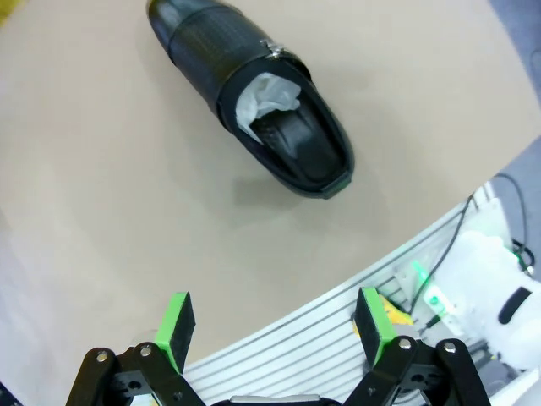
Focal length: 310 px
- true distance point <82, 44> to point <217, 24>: 19.2 centimeters.
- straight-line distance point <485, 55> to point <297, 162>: 28.7 centimeters.
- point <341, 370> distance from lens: 55.5 centimeters.
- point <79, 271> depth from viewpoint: 35.7 centimeters.
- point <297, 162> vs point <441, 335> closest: Point <297, 162>.
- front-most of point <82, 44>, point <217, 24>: Point <217, 24>.
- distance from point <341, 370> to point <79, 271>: 50.9 centimeters.
